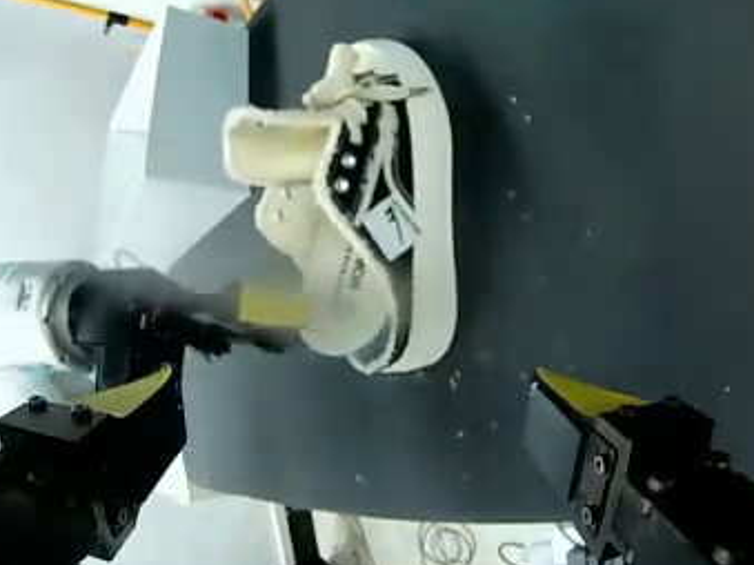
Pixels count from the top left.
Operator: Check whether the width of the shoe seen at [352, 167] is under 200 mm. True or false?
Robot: true
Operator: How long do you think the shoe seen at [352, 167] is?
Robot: 204 mm
